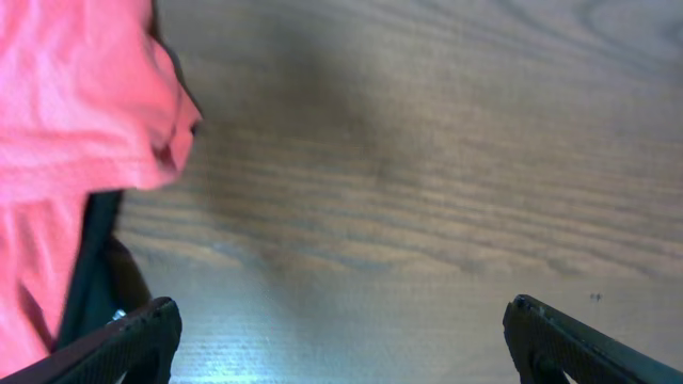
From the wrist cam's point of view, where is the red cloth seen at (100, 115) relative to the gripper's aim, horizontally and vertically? left by 0.141 m / up by 0.025 m
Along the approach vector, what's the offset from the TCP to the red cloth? 0.127 m
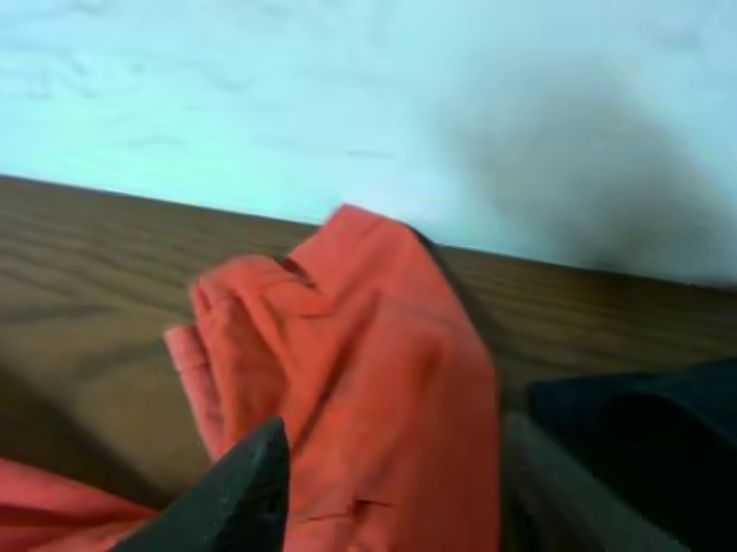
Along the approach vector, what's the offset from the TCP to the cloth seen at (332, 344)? 0.098 m
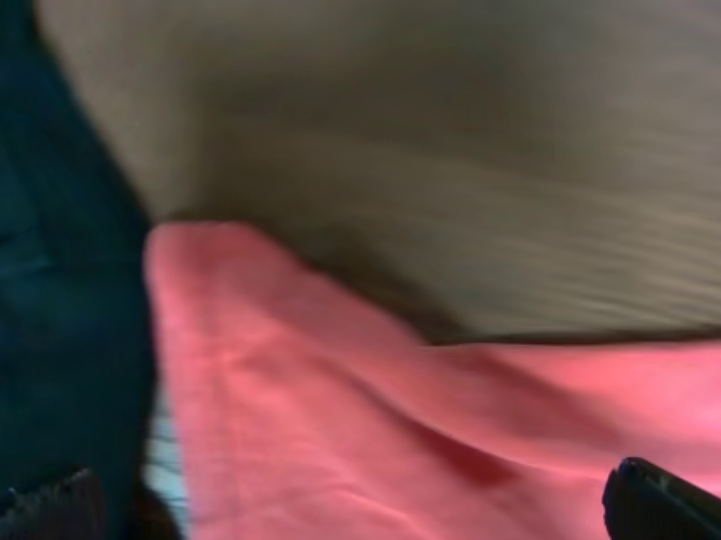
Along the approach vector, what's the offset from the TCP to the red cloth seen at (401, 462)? 0.074 m
